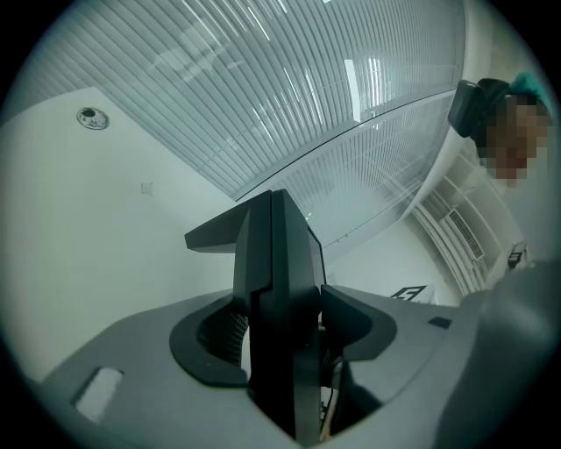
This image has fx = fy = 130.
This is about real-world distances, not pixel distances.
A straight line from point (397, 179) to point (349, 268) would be 173.1cm long.
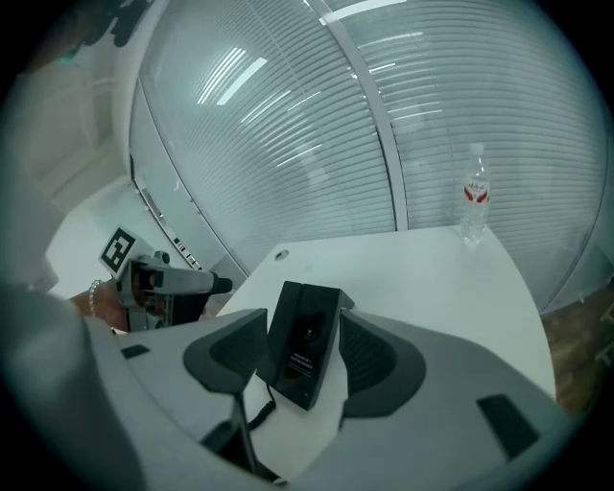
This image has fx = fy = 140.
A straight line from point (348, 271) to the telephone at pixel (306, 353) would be 24.0cm long.
